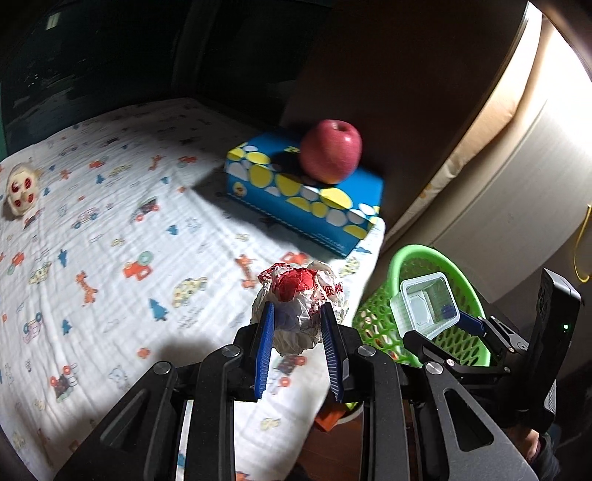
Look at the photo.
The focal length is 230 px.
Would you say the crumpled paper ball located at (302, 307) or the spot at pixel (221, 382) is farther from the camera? That would be the crumpled paper ball located at (302, 307).
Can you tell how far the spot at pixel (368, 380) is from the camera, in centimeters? The spot at pixel (368, 380) sits about 6.6cm away.
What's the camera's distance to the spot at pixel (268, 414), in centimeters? About 17.8cm from the camera.
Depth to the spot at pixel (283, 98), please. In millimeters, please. 484mm or so.
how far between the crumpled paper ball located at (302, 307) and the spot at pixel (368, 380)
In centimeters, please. Estimated: 6.0cm.
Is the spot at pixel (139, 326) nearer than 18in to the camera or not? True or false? true
